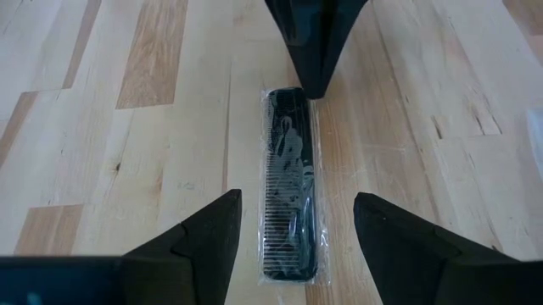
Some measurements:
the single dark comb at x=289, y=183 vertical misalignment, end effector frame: 2 cm down
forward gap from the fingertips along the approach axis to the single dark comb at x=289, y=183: 6 cm
